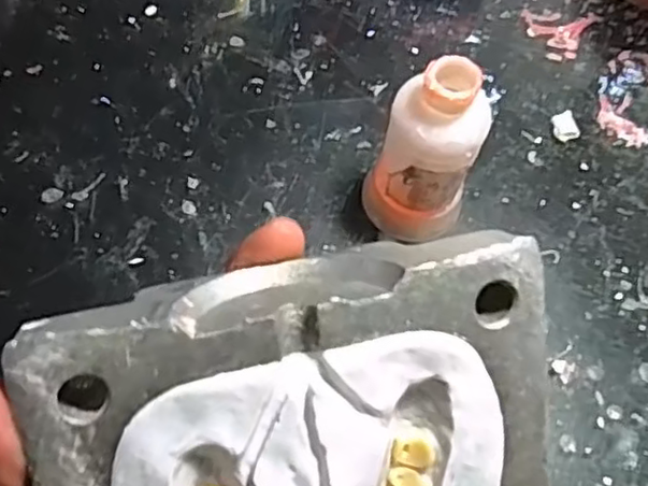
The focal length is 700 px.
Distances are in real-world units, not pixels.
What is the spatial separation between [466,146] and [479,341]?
0.103 metres

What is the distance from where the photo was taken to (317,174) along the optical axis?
0.328 m

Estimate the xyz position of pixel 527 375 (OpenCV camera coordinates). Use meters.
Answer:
(0.052, 0.034, 0.183)

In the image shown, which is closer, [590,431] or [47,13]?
[590,431]

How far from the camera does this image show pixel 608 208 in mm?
332

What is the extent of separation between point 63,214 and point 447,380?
0.669 feet

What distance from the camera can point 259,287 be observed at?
0.180 meters

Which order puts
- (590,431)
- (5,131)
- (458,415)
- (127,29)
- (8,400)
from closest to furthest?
(8,400) → (458,415) → (590,431) → (5,131) → (127,29)

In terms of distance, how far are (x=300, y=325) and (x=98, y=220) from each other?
0.173 m

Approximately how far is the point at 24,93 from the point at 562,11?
0.937 ft

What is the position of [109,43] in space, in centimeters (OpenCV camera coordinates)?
(-11.0, -10.2, 35.5)

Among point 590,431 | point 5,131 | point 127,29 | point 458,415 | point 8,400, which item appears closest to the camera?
point 8,400

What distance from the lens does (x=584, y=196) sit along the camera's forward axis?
334mm

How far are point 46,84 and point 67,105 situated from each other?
0.063 ft

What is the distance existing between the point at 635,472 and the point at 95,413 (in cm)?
21.6

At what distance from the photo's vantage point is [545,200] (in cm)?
33.1

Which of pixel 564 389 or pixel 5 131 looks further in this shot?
pixel 5 131

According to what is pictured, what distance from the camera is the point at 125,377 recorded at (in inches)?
5.98

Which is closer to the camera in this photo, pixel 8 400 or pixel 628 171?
pixel 8 400

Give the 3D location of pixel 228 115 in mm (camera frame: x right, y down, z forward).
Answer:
(-47, -62, 340)

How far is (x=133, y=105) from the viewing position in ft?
1.107

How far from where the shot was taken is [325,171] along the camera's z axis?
329mm

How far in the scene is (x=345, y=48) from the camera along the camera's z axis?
1.195ft
